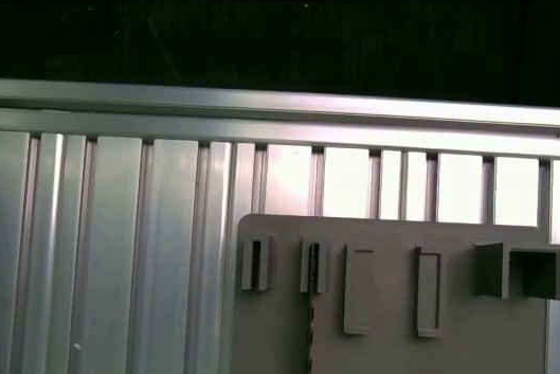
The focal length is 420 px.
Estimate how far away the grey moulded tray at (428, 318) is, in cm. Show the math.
Actual span ≈ 20.8 cm
Edge pixels: (233, 352), (543, 365)
Span in pixels = √((543 − 233)² + (365 − 352)²) = 310 px
Distance = focal length × actual span / span in pixels = 420 × 20.8 / 310 = 28.2 cm
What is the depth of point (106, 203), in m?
0.288
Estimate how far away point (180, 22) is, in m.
1.095
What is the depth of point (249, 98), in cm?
29.0
